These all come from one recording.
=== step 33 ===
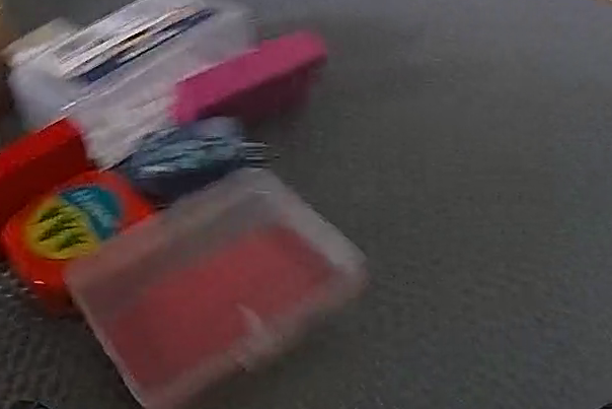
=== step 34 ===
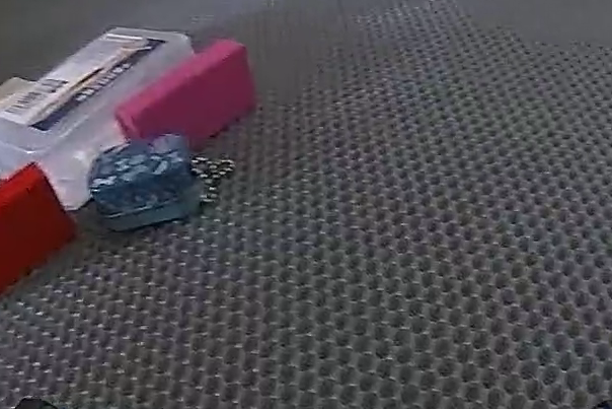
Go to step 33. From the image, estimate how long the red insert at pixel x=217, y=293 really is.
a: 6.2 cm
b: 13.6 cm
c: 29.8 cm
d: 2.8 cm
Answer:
a
